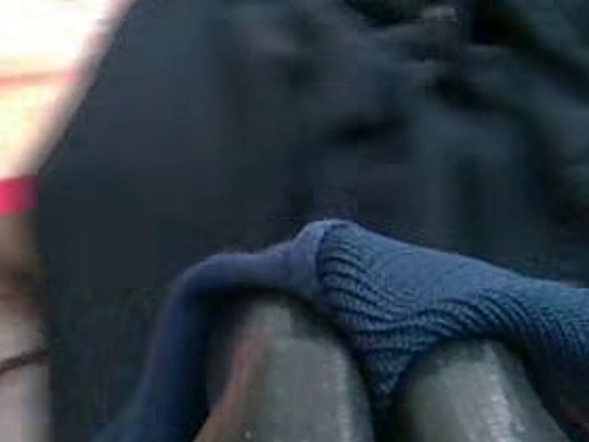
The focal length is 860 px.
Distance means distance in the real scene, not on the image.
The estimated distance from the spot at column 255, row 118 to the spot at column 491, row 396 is 32 cm.
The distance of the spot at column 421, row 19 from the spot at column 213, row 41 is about 11 cm.
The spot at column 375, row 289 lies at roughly 8 cm from the camera.
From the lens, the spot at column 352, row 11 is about 47 cm away.
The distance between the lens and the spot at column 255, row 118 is 38 cm.
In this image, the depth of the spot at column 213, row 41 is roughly 42 cm.
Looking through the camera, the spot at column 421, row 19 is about 45 cm away.
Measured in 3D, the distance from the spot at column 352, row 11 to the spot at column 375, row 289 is 41 cm.
